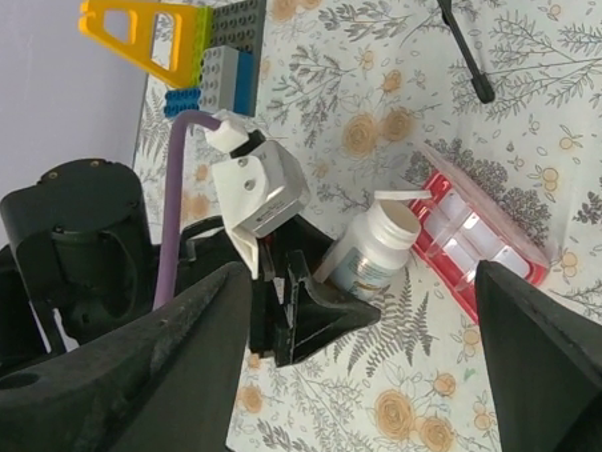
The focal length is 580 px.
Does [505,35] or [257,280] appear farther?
[505,35]

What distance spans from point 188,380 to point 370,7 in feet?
1.543

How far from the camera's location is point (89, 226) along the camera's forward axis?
306 millimetres

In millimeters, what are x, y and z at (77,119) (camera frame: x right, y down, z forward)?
(-300, -145, 812)

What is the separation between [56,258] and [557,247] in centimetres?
30.9

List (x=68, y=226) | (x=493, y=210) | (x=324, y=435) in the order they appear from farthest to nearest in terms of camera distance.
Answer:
(x=324, y=435) → (x=493, y=210) → (x=68, y=226)

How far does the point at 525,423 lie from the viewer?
0.102 meters

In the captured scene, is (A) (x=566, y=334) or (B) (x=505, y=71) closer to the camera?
(A) (x=566, y=334)

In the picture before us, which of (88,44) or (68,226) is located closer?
(68,226)

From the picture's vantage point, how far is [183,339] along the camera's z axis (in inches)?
3.93

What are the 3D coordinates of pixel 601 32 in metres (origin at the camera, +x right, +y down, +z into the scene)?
(0.202, -0.130, 0.362)

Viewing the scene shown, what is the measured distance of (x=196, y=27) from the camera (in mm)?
656

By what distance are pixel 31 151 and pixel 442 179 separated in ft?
1.894

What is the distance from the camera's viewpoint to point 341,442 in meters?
0.507

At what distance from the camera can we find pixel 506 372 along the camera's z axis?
115mm

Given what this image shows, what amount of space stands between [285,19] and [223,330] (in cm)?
51.8

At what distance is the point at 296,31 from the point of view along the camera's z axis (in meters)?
0.575

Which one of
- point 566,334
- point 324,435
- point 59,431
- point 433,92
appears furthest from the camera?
point 324,435

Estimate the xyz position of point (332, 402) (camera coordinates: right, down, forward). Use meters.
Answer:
(0.029, 0.155, 0.516)

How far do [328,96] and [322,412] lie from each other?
289 mm

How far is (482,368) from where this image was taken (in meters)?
0.415

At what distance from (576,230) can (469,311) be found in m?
0.094

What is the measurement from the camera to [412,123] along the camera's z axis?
470 millimetres
